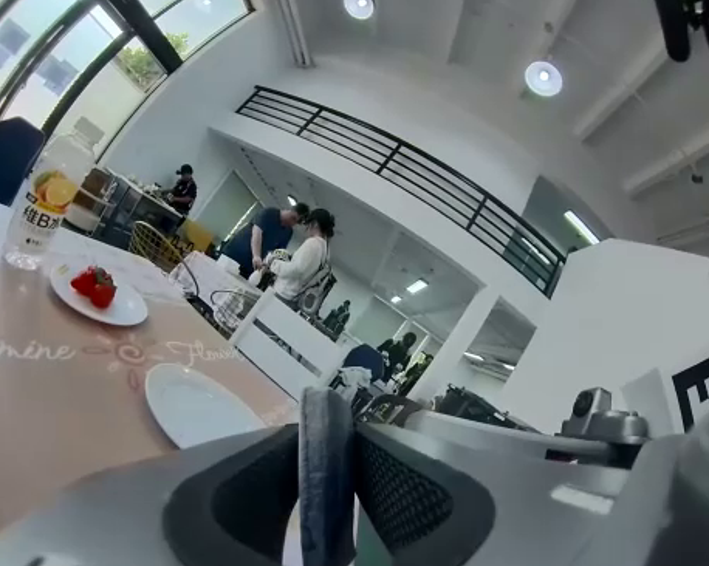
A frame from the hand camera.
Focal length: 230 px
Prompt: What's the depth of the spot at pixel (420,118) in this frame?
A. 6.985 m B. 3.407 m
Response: B

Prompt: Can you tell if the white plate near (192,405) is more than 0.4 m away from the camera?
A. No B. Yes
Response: A

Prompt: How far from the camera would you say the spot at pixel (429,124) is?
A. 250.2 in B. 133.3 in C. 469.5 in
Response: B

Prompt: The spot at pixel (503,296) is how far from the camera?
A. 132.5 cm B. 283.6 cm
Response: B

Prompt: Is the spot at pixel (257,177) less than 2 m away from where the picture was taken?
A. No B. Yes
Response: A

